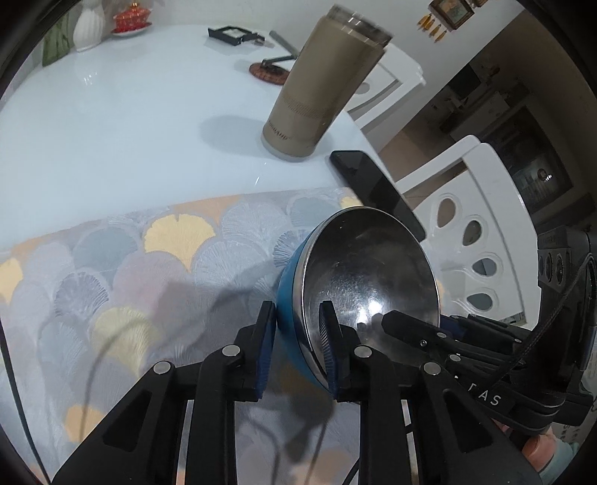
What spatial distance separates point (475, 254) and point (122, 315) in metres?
0.47

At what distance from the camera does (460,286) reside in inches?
12.75

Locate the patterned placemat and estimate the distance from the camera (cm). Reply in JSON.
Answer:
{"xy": [130, 261], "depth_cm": 13.8}

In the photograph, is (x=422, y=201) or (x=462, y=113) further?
(x=462, y=113)

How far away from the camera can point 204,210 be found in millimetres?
178

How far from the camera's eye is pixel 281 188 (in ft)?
0.78

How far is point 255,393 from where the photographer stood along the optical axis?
2.51 inches

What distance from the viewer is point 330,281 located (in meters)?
0.15

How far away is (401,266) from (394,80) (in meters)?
0.43

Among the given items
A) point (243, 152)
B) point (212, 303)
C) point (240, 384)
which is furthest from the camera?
point (243, 152)

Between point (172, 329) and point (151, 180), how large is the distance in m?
0.14

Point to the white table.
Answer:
[111,111]

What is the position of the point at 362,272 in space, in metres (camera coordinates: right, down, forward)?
(0.049, 0.017, 0.163)

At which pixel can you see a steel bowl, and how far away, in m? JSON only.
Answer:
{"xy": [366, 269], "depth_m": 0.163}

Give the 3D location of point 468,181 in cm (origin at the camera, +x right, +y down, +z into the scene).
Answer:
(29.4, -11.6, 29.7)

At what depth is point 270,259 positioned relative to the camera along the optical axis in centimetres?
18.8

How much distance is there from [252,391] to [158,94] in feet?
1.16

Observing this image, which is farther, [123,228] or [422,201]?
[422,201]

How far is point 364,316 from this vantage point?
0.16 metres

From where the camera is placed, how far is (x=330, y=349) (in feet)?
0.26
